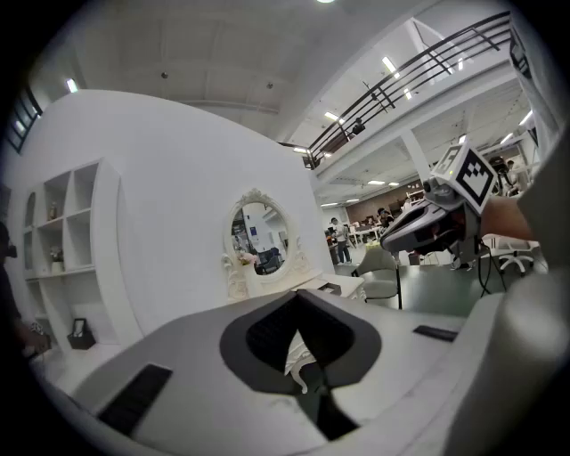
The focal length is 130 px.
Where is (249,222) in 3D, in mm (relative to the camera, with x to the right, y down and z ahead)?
(-322, -8, 982)

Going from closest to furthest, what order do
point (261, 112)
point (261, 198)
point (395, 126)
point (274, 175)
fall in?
point (261, 198), point (274, 175), point (395, 126), point (261, 112)

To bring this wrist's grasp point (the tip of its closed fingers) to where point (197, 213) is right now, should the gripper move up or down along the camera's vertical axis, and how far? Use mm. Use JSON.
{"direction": "up", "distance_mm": 120}

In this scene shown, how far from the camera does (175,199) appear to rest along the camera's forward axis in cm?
72.2

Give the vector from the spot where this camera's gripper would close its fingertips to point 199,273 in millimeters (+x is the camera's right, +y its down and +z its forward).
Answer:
(-612, 274, 624)

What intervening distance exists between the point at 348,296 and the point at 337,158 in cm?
288.2

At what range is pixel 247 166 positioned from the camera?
1.027 metres

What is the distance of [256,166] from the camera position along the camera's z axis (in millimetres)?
1068

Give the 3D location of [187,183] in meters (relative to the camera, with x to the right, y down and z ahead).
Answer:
(-0.732, -0.281, 0.775)

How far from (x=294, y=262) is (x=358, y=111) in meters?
3.371

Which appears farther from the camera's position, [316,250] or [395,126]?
[395,126]

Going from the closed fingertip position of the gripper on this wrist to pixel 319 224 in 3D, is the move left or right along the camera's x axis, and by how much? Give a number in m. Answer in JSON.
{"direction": "right", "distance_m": 0.257}

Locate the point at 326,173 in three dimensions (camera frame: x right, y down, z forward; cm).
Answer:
(85.9, -128.0, 326.0)

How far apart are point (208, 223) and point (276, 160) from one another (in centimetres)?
81.5

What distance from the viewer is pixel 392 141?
184.1 centimetres

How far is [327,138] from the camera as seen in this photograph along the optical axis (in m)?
3.087

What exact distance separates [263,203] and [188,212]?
0.549 metres

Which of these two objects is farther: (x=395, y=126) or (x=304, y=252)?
(x=395, y=126)

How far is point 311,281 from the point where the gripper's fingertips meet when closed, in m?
0.892

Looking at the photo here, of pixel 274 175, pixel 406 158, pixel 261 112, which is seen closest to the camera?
pixel 274 175

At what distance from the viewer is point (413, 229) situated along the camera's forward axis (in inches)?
5.55

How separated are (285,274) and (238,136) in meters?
1.255

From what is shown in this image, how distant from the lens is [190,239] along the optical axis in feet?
2.439

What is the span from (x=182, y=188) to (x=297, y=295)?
1046 millimetres

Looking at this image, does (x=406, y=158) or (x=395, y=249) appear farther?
(x=406, y=158)

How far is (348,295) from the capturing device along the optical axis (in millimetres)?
720

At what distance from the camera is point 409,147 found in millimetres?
1603
